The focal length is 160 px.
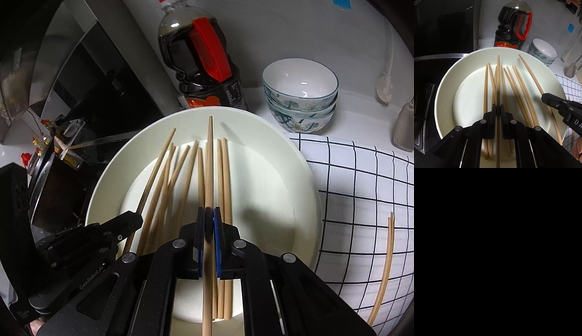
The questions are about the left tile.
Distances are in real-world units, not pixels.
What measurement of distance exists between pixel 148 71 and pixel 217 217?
29.9cm

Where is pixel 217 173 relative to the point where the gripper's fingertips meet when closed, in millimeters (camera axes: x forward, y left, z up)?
(80, -13, 39)

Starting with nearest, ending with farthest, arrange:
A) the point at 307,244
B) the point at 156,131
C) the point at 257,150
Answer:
1. the point at 307,244
2. the point at 257,150
3. the point at 156,131

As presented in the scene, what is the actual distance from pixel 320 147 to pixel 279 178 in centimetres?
8.7

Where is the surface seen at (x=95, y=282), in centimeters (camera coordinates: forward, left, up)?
(4.4, 4.9, -4.6)

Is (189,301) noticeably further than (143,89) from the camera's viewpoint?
No

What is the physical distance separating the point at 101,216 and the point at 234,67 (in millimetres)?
312

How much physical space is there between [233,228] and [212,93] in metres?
0.19

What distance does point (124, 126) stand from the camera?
375mm

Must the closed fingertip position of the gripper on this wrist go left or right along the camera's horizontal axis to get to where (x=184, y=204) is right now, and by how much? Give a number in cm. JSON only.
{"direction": "left", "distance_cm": 3.1}

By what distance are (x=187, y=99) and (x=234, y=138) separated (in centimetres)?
9.9

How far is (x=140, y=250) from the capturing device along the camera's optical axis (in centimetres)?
17.6

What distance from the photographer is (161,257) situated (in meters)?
0.07

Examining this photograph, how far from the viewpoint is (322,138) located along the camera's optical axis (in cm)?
19.2

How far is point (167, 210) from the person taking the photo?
0.21 m

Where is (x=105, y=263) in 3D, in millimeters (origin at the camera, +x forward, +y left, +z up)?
(89, 77, -66)

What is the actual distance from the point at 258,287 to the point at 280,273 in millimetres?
20

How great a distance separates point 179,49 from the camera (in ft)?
0.51

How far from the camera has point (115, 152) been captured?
398mm

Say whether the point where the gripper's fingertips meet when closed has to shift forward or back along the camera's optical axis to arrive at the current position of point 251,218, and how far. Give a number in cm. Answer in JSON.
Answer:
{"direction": "forward", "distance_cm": 4.2}

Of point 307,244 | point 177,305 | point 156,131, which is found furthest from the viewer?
point 156,131

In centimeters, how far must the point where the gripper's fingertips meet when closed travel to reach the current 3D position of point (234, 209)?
6.2

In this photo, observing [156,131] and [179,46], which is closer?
[179,46]

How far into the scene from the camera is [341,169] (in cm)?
16.6

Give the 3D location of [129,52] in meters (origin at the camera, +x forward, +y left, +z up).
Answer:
(0.195, 0.140, 0.223)

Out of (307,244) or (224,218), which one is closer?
(307,244)

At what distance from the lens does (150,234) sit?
18.9 cm
